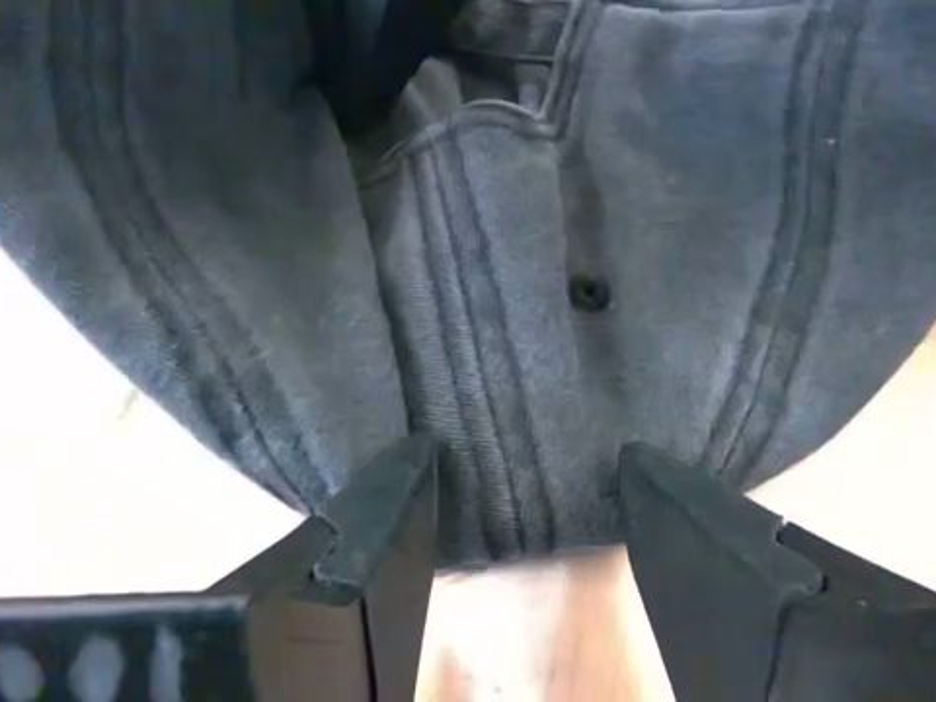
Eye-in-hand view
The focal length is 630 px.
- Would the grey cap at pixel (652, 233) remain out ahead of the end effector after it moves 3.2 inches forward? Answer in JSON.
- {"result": false}
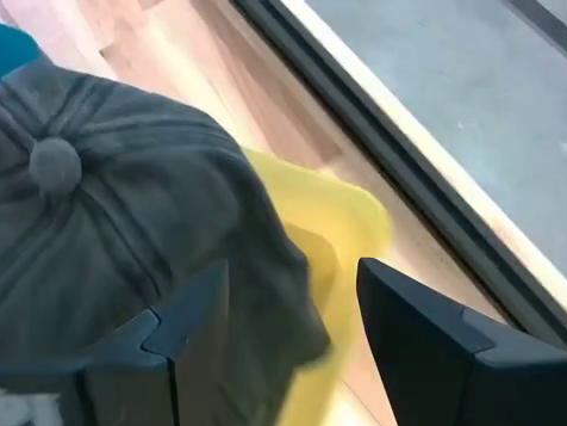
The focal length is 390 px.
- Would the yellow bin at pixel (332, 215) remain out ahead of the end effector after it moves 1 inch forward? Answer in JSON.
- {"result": true}
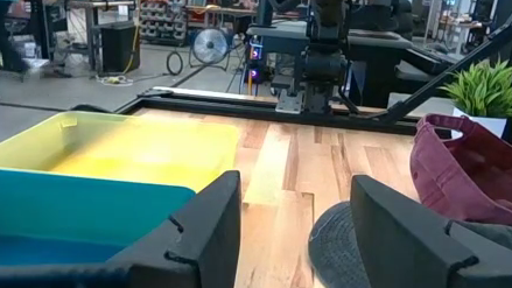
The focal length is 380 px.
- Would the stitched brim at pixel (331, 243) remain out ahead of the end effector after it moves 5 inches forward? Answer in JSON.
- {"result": true}
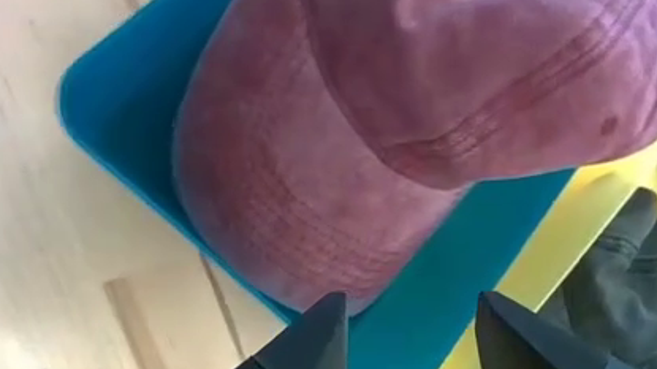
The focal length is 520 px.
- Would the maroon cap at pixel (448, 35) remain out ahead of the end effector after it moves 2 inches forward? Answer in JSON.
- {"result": true}
